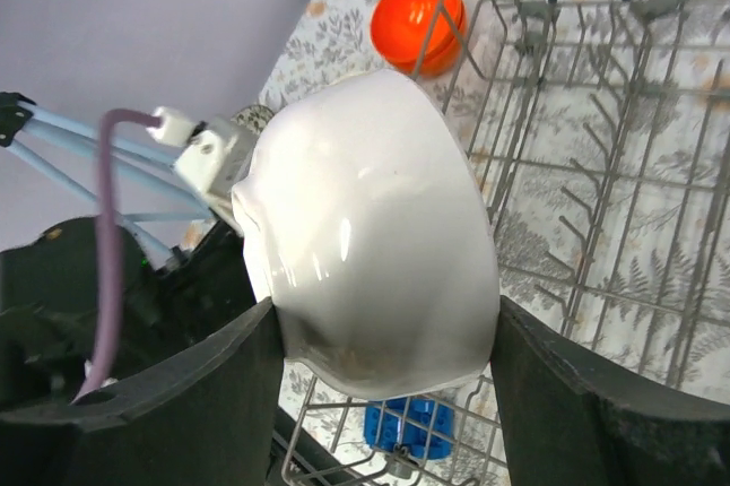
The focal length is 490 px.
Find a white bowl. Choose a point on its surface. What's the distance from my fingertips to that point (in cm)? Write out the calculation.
Where the fingertips would meet: pixel (387, 304), depth ≈ 14.9 cm
White bowl: pixel (359, 209), depth ≈ 11.9 cm
Forward = object depth - fingertip depth = 11.9 - 14.9 = -3.0 cm
Right of the fingertips ≈ -0.7 cm
Down from the fingertips ≈ -2.7 cm
Distance = sqrt(forward^2 + right^2 + down^2) = sqrt((-3.0)^2 + (-0.7)^2 + (-2.7)^2) = 4.1 cm
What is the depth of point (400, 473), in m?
0.493
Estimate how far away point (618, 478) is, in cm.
6.3
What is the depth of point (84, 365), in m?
0.275
